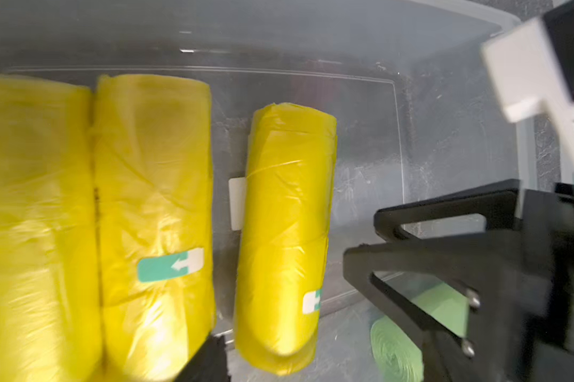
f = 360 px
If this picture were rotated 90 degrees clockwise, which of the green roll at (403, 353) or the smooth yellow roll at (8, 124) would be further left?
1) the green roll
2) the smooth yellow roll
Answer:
1
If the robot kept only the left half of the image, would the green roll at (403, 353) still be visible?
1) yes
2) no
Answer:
2
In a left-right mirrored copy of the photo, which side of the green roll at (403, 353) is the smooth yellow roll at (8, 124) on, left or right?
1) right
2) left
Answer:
1
